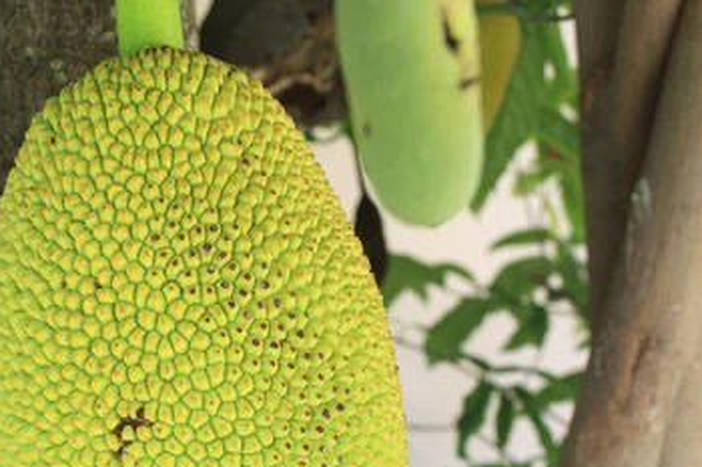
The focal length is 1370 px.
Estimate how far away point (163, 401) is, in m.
0.590
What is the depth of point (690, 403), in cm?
79.8
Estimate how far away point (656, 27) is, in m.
0.737
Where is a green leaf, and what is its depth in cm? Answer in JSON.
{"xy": [514, 117], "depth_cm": 97.4}
